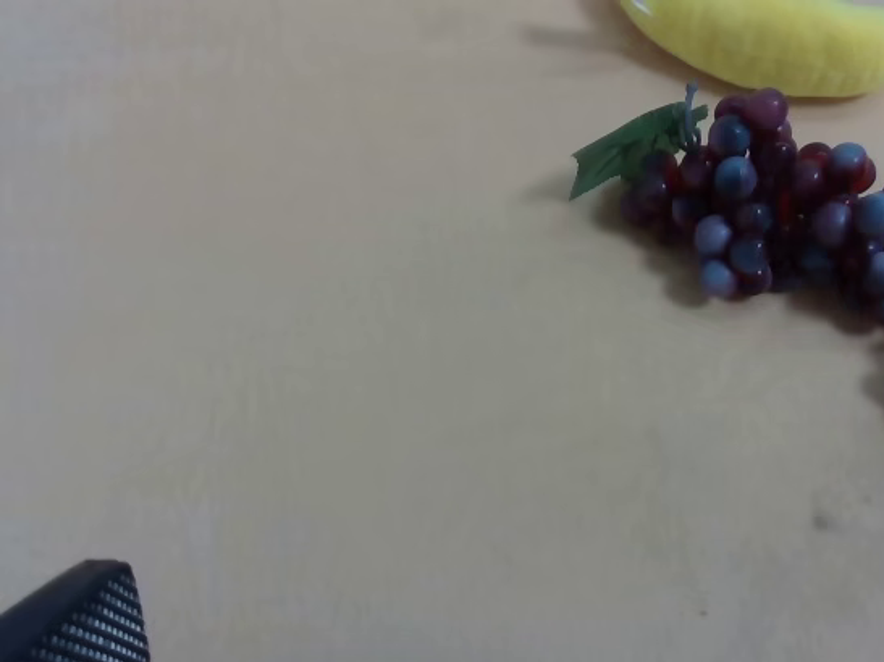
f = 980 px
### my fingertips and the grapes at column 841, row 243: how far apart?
13.7 inches

